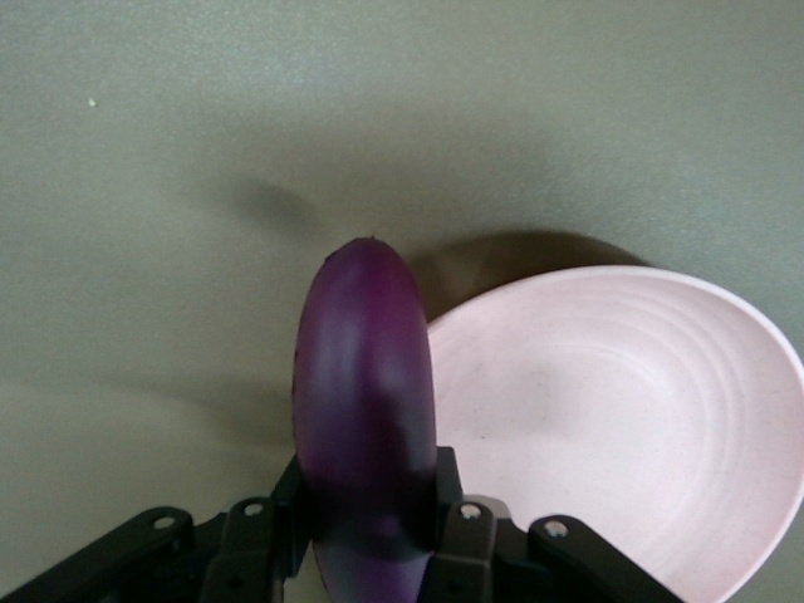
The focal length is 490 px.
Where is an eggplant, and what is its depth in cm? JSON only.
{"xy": [364, 411], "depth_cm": 11.3}
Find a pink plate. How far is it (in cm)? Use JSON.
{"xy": [626, 398], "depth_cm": 19.9}
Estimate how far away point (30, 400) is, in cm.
17.9
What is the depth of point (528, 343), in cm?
18.4
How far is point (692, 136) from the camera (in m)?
0.168
